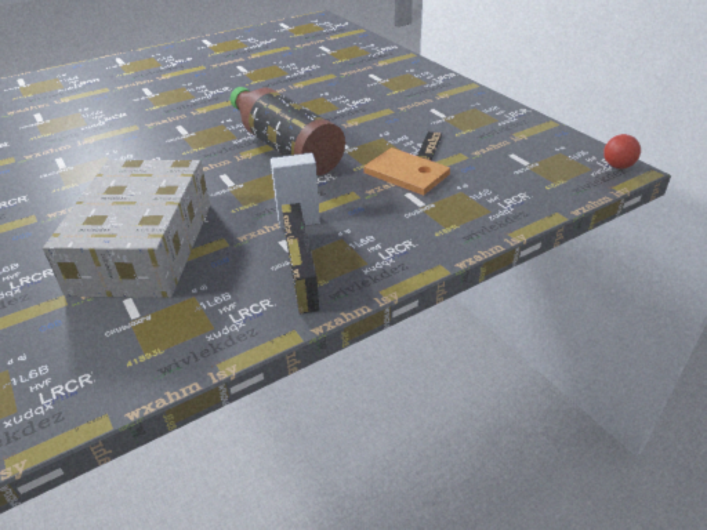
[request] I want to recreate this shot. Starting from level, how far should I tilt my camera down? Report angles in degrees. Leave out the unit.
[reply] 39
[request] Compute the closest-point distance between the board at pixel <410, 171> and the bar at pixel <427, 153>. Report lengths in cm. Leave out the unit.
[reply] 0.8
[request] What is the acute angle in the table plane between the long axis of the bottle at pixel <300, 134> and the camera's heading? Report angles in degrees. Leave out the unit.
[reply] 37
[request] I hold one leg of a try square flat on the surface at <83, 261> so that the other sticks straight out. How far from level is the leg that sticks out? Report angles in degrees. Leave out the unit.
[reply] 0
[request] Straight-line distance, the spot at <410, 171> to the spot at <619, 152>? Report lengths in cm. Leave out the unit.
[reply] 23.7
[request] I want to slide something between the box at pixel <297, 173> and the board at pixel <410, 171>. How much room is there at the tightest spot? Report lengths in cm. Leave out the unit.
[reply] 9.8
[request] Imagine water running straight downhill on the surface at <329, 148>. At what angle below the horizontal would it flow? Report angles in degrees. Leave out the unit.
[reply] 90
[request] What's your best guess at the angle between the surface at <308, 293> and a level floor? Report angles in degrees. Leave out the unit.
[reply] 90
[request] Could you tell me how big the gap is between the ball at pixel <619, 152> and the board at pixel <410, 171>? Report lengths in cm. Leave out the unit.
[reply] 18.1
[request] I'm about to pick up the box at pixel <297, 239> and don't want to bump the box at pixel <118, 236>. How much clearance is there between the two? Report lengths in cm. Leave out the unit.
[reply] 9.3
